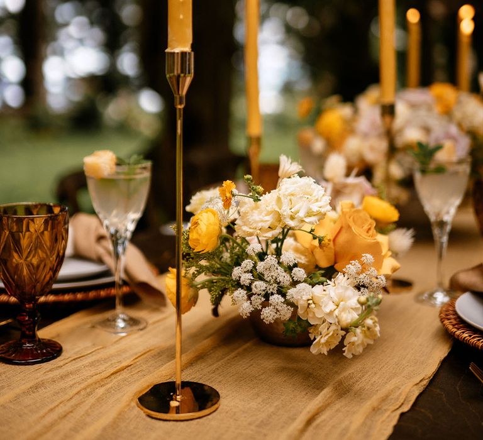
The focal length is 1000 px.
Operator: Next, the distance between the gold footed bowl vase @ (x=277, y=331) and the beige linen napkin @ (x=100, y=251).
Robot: My estimate is 278 mm.
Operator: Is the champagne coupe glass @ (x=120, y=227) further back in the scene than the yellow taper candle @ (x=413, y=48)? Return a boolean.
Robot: False
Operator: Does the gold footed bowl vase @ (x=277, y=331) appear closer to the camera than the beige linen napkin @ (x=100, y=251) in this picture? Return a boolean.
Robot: True
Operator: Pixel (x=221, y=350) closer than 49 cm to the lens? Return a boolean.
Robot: False
